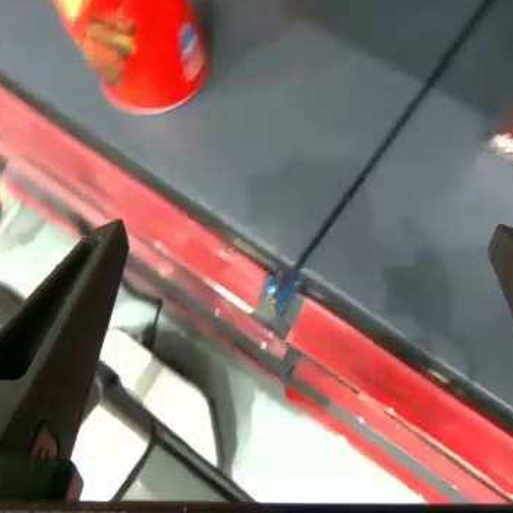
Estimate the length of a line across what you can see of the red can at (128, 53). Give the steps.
Actual span ≈ 6.4 cm
Edge pixels: (83, 53), (205, 53)
Span in pixels = 205 - 83 = 122 px
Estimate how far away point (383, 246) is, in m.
0.252
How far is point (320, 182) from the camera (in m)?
0.264
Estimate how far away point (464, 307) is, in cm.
24.1
